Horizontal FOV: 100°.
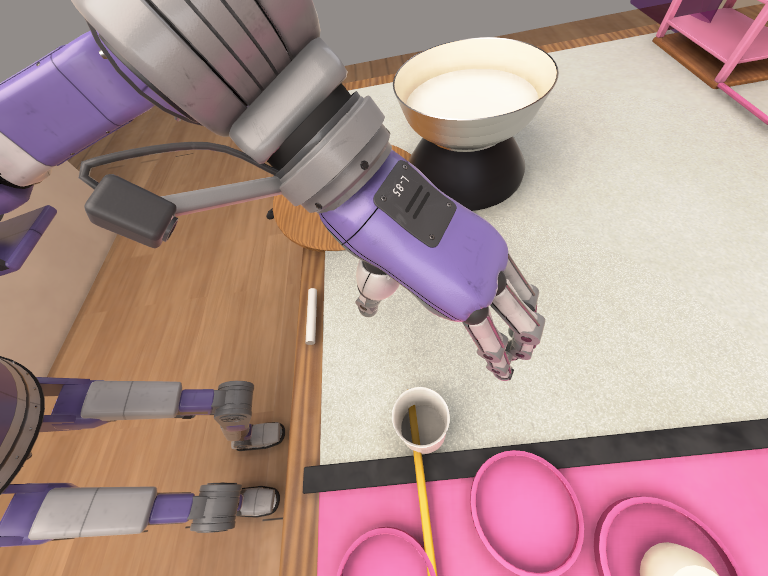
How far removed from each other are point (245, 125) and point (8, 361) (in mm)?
732

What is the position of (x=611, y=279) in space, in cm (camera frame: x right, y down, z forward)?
(35.7, -1.3, 50.2)

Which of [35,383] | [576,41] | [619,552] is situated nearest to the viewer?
[619,552]

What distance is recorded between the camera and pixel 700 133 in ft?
2.12

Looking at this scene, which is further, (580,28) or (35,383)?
(580,28)

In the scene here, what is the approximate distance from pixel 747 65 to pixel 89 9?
3.877 ft

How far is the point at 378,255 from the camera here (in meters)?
0.16

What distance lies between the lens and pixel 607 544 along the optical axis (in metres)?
0.34

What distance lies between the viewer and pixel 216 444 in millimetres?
1161

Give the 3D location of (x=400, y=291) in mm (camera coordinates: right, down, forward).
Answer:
(28, 6, 543)

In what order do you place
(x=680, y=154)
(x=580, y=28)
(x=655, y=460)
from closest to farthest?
(x=655, y=460), (x=680, y=154), (x=580, y=28)

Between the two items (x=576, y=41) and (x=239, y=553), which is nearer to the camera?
(x=576, y=41)

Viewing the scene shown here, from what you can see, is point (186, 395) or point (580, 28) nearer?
point (186, 395)

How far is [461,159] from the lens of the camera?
575 mm

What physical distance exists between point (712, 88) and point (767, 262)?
492mm

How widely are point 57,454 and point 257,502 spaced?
0.88 m

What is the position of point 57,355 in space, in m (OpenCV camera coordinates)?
(-1.496, 0.309, 1.468)

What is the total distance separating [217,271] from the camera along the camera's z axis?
1.61 metres

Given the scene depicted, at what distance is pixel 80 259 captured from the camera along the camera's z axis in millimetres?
1636

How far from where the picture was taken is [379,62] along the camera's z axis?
2569 mm

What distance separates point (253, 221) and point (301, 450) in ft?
5.18

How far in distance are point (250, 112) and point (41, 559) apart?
5.545ft

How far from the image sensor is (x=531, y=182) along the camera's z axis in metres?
0.64
